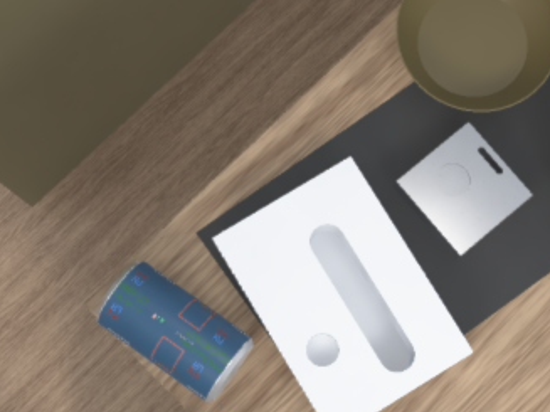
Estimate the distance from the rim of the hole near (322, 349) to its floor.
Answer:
0.016 meters
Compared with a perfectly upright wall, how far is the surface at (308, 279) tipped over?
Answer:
90 degrees
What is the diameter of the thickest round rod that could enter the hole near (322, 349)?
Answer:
0.028 meters
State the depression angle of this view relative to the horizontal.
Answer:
79 degrees
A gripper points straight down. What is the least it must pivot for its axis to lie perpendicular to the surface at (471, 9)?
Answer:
0 degrees
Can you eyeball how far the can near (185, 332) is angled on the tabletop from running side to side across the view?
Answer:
36 degrees
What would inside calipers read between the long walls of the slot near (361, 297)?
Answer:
0.031 meters
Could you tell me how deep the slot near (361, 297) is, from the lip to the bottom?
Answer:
0.040 meters
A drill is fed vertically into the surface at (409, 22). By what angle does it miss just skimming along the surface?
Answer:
37 degrees
